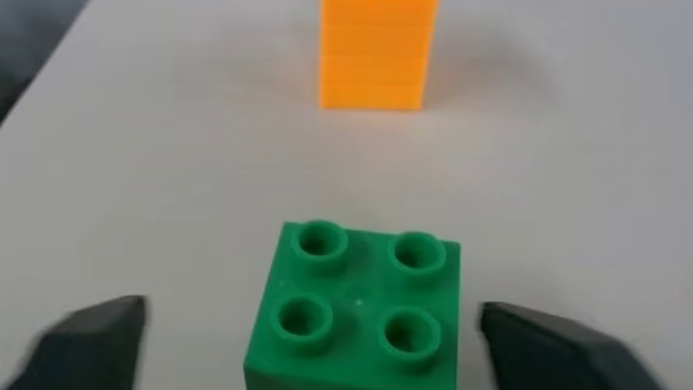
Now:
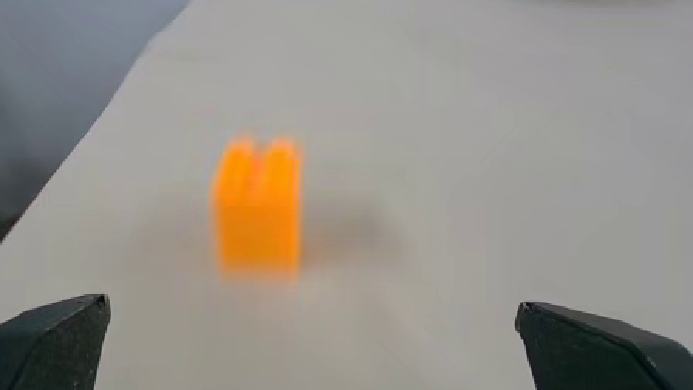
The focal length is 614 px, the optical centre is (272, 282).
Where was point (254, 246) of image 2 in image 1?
[366, 73]
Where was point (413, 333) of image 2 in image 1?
[585, 184]
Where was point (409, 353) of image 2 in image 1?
[583, 208]
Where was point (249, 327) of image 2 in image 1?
[368, 173]
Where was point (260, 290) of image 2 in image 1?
[375, 128]
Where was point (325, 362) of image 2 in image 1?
[474, 218]
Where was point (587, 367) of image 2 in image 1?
on the gripper
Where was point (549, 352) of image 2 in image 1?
on the gripper
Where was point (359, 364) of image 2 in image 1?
[519, 221]
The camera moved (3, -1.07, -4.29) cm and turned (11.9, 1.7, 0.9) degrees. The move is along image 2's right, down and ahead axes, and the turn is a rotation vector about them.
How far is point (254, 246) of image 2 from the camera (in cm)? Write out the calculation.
Same point in image 1: (366, 73)
Lens distortion: small
With the camera's turn undone = (366, 73) rotated by (-11.9, -1.7, -0.9) degrees = (341, 207)
Disparity in x = 341 − 254 = 87 px
Pixels from centre = 341 − 272 = 69 px
Depth = (focal length × move right − pixels from centre × move ahead) ÷ disparity = (614 × 3 − 69 × (-4.29)) ÷ 87 = (1842 − (-296.01)) ÷ 87 = 2138.01 ÷ 87 = 24.6 cm
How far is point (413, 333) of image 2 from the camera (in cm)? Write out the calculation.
Same point in image 1: (585, 184)
Lens distortion: small
With the camera's turn undone = (585, 184) rotated by (-11.9, -1.7, -0.9) degrees = (558, 308)
Disparity in x = 558 − 413 = 145 px
Pixels from centre = 558 − 272 = 286 px
Depth = (focal length × move right − pixels from centre × move ahead) ÷ disparity = (614 × 3 − 286 × (-4.29)) ÷ 145 = (1842 − (-1226.94)) ÷ 145 = 3068.94 ÷ 145 = 21.2 cm
